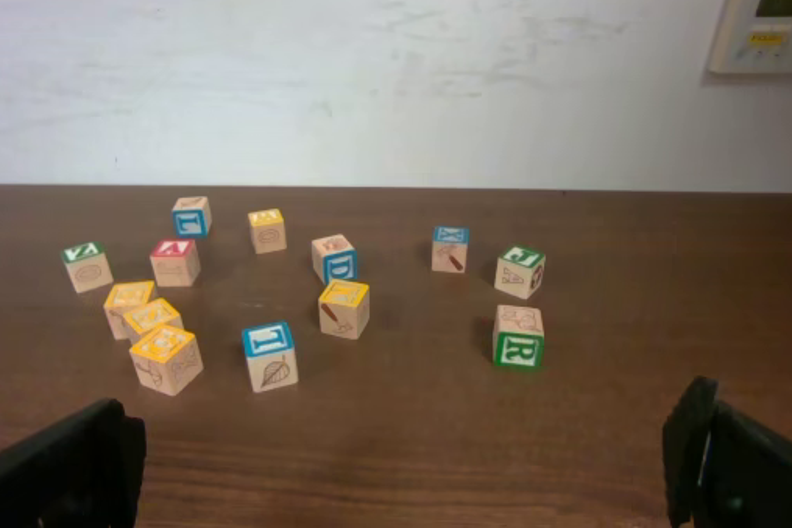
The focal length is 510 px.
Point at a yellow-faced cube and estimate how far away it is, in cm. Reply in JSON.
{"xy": [130, 295], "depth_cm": 37.4}
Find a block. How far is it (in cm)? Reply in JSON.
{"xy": [166, 354], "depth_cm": 31.9}
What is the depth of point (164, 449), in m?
0.292
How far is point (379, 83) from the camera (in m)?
0.569
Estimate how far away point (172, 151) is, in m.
0.619
